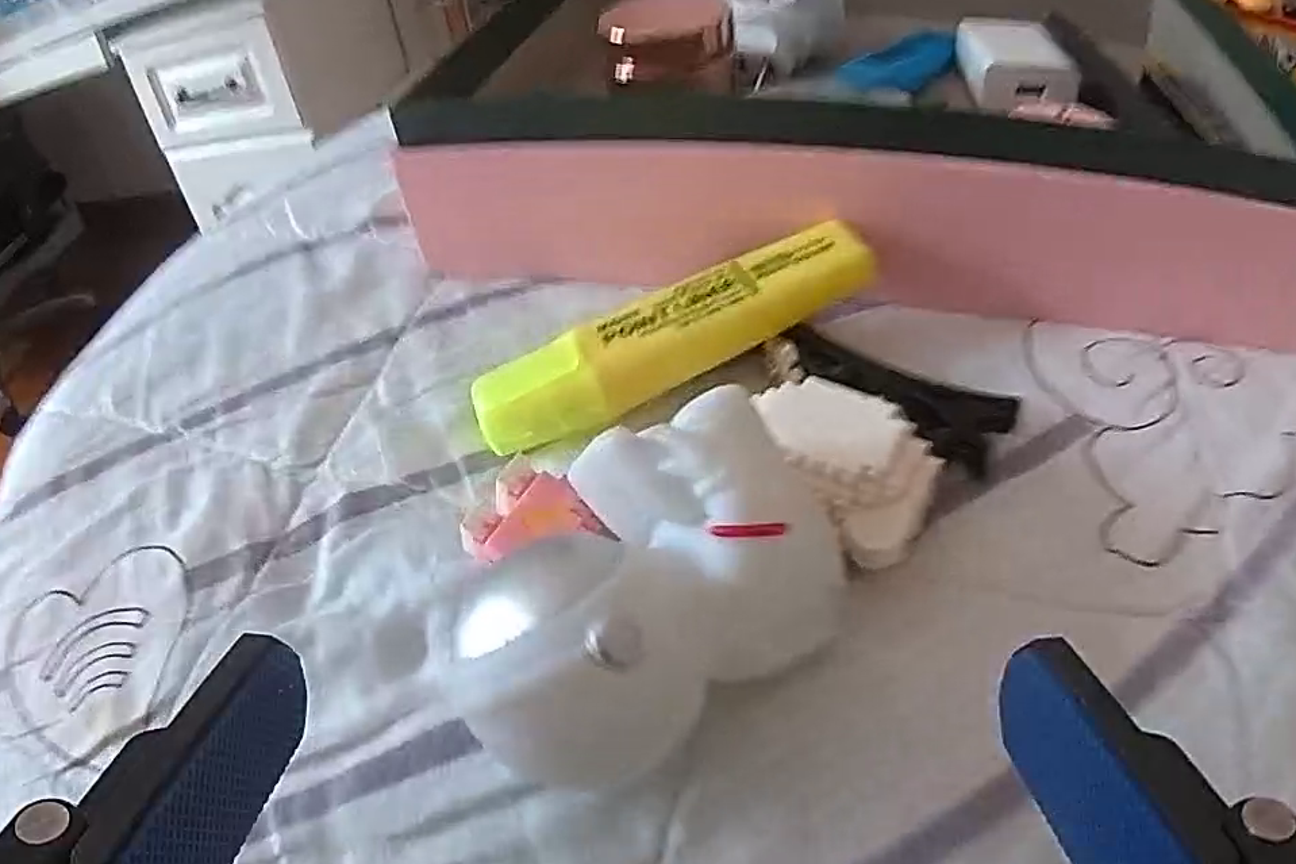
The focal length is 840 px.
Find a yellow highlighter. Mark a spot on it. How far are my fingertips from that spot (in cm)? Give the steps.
Where the fingertips would meet: at (654, 639), depth ≈ 12.9 cm
Yellow highlighter: at (676, 327), depth ≈ 19.6 cm
Ahead = object depth − fingertip depth = 19.6 − 12.9 = 6.7 cm
Right of the fingertips ≈ 0.6 cm
Down from the fingertips ≈ -5.6 cm
Total distance = √(ahead² + right² + down²) = √(6.7² + 0.6² + (-5.6)²) = 8.8 cm
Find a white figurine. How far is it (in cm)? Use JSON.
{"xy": [662, 606], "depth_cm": 12.1}
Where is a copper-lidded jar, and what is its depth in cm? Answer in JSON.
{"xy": [669, 38], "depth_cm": 24.2}
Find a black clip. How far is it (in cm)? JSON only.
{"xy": [918, 390], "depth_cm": 18.7}
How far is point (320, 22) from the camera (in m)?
0.952
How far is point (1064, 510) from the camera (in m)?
0.168
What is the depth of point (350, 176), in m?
0.316
